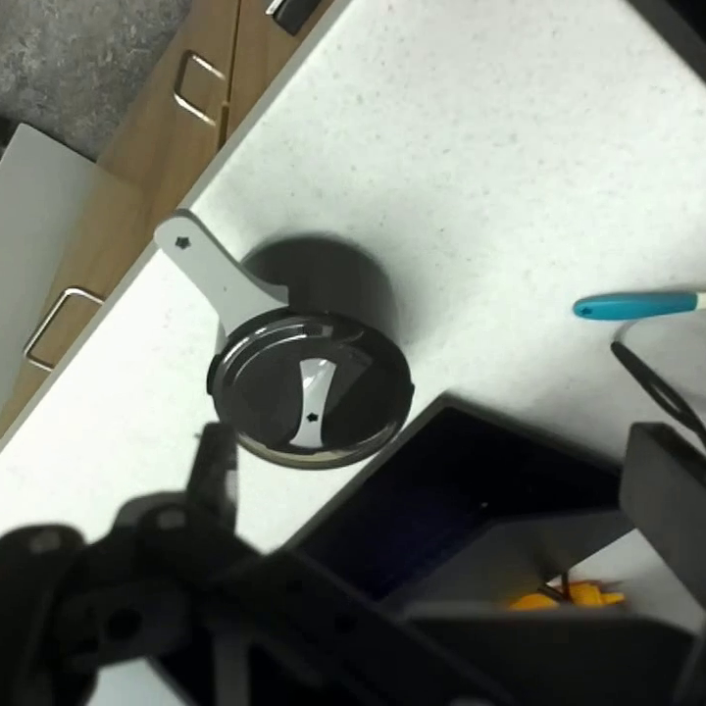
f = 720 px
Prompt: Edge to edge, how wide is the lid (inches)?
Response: 4.6 inches

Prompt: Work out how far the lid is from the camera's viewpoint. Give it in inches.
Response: 15.2 inches

